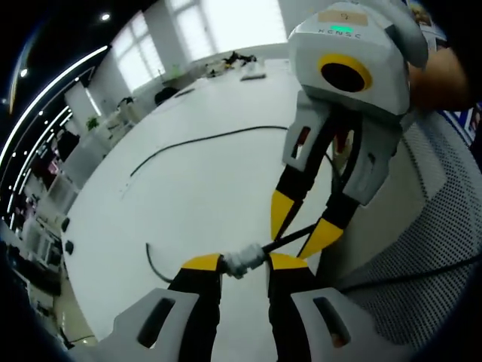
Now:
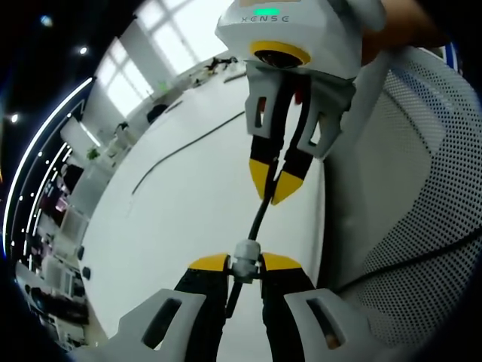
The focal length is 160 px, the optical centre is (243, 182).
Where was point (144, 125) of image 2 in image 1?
[150, 105]
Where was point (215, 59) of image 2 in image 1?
[234, 53]
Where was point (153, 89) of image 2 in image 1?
[165, 70]
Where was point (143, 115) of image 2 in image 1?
[151, 94]
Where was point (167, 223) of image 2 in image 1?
[165, 216]
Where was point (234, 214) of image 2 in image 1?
[237, 222]
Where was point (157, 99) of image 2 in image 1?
[167, 80]
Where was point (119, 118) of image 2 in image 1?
[125, 91]
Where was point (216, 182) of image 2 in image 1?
[222, 186]
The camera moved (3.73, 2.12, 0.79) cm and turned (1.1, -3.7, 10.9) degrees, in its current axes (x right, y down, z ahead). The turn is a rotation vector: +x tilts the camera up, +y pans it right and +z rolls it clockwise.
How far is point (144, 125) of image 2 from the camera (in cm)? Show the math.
In image 1: (150, 105)
Lens distortion: too large to triangulate
Depth ≈ 142.4 cm
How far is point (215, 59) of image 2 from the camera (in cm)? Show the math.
In image 1: (234, 53)
Lens distortion: too large to triangulate
Depth ≈ 129.3 cm
